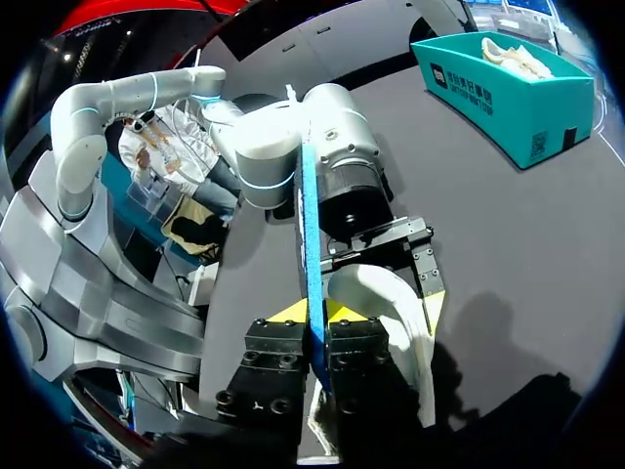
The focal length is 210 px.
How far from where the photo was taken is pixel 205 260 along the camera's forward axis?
147.6 cm

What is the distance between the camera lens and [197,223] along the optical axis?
5.739ft

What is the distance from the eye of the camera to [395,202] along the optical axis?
0.944ft

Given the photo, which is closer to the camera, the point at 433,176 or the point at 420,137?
the point at 433,176

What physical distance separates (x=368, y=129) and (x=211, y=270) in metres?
0.91

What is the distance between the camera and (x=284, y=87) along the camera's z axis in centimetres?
203.1

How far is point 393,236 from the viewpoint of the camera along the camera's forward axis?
0.605ft

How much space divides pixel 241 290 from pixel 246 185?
19.2 cm

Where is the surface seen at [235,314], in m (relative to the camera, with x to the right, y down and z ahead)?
(-0.145, 0.160, 0.327)

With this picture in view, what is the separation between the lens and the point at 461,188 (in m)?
0.23

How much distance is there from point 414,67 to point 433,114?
1.386 feet

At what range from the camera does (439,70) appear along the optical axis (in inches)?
11.06

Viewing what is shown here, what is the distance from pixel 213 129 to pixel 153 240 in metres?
1.93

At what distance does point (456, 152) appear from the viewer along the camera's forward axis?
0.27 meters

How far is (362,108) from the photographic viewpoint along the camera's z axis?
517 mm

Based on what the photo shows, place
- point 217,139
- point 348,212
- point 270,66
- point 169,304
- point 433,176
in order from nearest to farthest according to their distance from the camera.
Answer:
point 348,212 < point 433,176 < point 217,139 < point 169,304 < point 270,66

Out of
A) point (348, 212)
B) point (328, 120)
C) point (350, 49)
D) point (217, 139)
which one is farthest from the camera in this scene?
point (350, 49)

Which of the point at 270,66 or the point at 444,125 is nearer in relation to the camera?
the point at 444,125

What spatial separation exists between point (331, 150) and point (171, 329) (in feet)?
2.25

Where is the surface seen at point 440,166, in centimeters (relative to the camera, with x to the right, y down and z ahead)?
(19.5, -9.1, 27.4)

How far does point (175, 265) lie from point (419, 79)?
54.89 inches

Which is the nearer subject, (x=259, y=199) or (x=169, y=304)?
(x=259, y=199)

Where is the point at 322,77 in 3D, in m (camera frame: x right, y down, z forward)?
(0.071, -1.682, 1.942)
